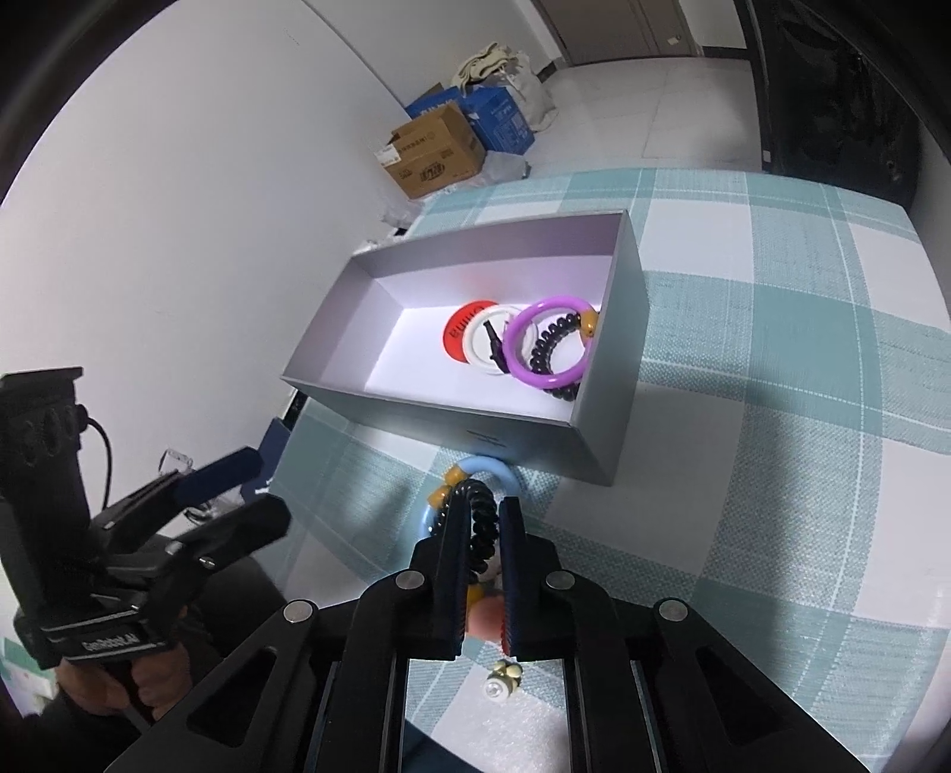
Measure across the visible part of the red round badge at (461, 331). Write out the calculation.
True span ≈ 3.9 cm
Endpoints: (449, 356), (478, 300)
Apparent span = √((478 - 449)² + (356 - 300)²) = 63 px
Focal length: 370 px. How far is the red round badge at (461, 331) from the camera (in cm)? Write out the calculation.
Distance = focal length × true span / apparent span = 370 × 3.9 / 63 = 22.9 cm
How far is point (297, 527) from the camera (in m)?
0.225
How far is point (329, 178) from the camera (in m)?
0.867
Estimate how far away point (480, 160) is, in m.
0.936
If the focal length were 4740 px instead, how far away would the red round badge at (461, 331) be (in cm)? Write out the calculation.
Distance = focal length × true span / apparent span = 4740 × 3.9 / 63 = 293.4 cm
